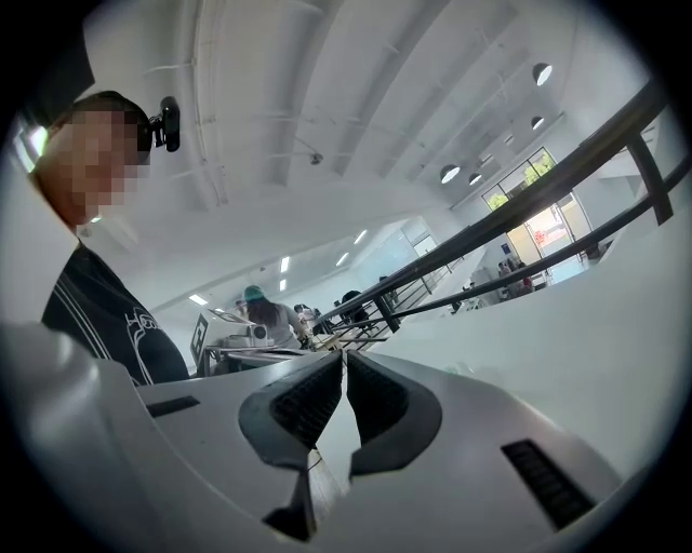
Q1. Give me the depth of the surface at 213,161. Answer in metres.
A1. 1.830 m.

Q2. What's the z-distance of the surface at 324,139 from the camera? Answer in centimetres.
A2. 306.2 cm.

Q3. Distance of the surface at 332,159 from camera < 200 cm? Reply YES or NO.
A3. NO.

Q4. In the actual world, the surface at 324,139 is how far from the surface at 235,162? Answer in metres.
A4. 1.996 m.

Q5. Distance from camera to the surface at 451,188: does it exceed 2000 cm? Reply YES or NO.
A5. NO.

